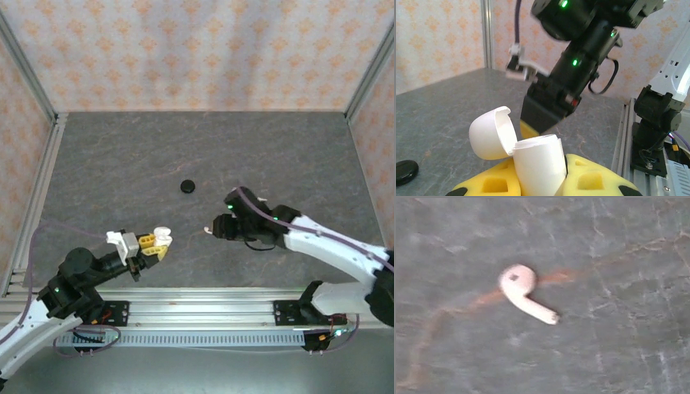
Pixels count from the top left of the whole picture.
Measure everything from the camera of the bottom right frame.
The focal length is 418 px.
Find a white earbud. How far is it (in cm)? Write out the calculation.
Position in the image: (526, 291)
Edge pixels: (510, 268), (539, 320)
Span in pixels = √((539 - 510)² + (320 - 268)²) = 60 px
Actual span ≈ 2.8 cm
Distance = focal length × actual span / span in pixels = 418 × 2.8 / 60 = 19.5 cm
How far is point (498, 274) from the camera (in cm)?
20.6
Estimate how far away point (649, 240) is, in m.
0.177
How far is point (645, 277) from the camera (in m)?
0.178
